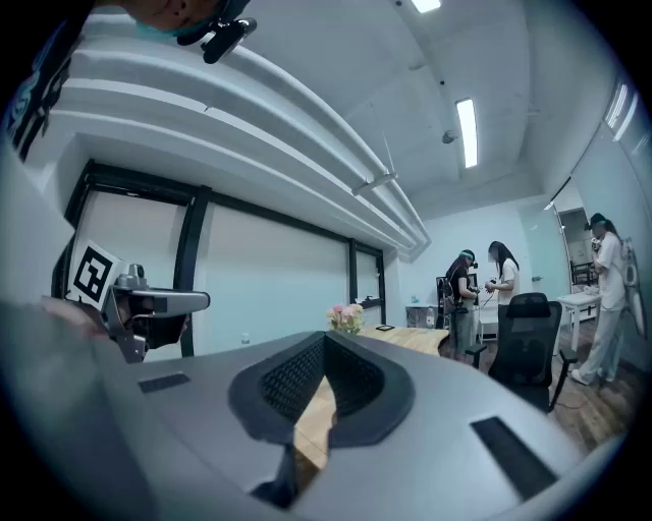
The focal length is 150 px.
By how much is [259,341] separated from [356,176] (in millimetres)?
1548

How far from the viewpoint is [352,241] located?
6.689ft

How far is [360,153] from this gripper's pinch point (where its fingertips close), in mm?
1139

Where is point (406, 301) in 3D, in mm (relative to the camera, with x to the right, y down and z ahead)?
(1611, 915, 2848)

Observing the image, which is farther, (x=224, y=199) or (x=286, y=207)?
(x=286, y=207)

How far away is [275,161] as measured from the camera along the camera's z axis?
0.993 m

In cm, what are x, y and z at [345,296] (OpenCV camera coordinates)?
(23.5, 51.5, 193.1)

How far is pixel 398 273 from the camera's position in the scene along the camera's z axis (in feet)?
8.172

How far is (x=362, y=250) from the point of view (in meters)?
2.243

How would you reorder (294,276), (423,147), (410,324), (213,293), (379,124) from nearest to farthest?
1. (213,293)
2. (294,276)
3. (379,124)
4. (423,147)
5. (410,324)

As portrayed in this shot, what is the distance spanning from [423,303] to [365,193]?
2.755 metres

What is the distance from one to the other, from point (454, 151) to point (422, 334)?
3067 mm

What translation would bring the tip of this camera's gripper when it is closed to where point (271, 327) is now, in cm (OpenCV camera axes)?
(-46.4, 53.9, 107.3)

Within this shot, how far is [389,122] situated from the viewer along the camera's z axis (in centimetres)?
168.0

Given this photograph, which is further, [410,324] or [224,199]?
[410,324]

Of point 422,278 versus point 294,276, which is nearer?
point 294,276

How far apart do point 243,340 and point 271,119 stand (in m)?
1.189

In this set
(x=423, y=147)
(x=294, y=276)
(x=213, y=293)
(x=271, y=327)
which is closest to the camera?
(x=213, y=293)

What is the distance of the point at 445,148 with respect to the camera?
6.341ft

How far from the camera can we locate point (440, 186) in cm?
293.1

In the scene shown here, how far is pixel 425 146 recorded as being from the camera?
6.548 feet

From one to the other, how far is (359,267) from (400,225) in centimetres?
89.7

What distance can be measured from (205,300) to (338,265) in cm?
177.1

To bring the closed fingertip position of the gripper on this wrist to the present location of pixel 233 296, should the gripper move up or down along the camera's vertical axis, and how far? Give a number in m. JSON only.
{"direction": "down", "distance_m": 0.242}

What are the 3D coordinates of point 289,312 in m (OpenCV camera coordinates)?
(-0.344, 0.513, 1.329)

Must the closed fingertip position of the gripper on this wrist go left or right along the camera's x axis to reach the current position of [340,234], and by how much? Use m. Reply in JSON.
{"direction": "right", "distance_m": 0.174}

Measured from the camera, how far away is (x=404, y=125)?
169.9 cm
